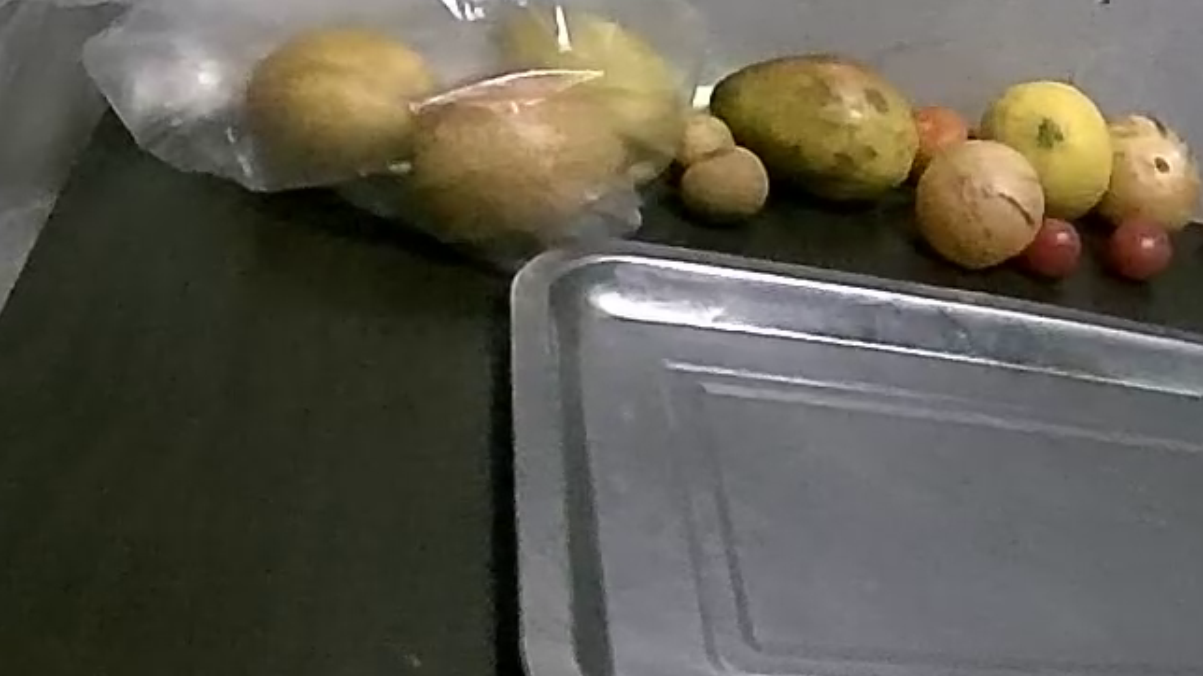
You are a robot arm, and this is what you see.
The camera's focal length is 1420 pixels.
In the image, should the yellow-brown speckled fruit seen at (x=830, y=127) move up or down to reach the metal tray seen at (x=841, y=540)?
Down
Which direction must the metal tray seen at (x=841, y=540) be moved, horizontally, to be centred in the photograph?
Left
